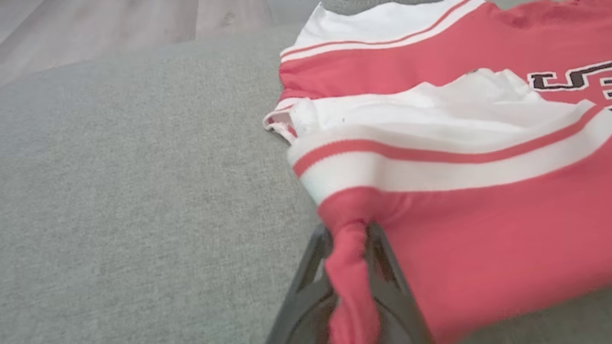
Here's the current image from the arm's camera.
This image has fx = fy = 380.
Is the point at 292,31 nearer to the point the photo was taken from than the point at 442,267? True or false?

False

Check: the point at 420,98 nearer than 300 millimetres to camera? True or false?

True

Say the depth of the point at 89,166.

Roughly 219 millimetres

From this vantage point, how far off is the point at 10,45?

Roughly 1511 millimetres

